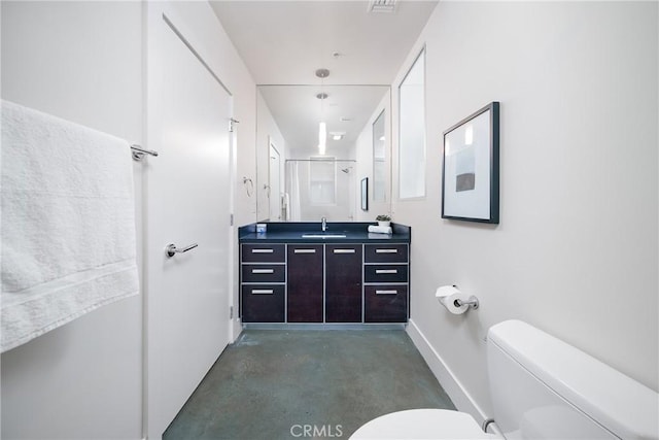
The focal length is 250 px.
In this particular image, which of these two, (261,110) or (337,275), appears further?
(261,110)

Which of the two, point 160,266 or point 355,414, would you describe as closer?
point 160,266

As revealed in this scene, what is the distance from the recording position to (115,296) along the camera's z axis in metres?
0.76

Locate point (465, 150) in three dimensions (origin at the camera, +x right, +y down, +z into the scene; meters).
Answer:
(0.71, -0.36, 1.30)

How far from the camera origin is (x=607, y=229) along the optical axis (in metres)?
0.67

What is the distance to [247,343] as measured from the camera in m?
2.11

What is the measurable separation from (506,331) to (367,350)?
4.52 feet

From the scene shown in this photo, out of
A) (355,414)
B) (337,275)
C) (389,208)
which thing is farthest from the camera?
(389,208)

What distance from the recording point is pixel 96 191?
72 centimetres

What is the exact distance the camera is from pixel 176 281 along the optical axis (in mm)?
1305

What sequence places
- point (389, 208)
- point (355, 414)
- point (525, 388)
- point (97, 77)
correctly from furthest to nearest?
point (389, 208)
point (355, 414)
point (97, 77)
point (525, 388)

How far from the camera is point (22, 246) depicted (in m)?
0.56

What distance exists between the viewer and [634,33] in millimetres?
608

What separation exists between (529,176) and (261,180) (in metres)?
2.37

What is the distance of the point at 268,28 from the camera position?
189cm

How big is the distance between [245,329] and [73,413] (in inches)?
62.2

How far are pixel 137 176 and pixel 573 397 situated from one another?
1.54m

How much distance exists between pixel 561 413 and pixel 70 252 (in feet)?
4.14

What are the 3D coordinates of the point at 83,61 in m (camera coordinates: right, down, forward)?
(-0.81, -0.52, 0.83)

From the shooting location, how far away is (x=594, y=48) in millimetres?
694

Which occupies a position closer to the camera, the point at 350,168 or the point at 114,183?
the point at 114,183

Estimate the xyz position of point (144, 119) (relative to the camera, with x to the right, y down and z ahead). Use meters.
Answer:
(-0.79, -0.43, 1.07)

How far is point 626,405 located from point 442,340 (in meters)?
1.20
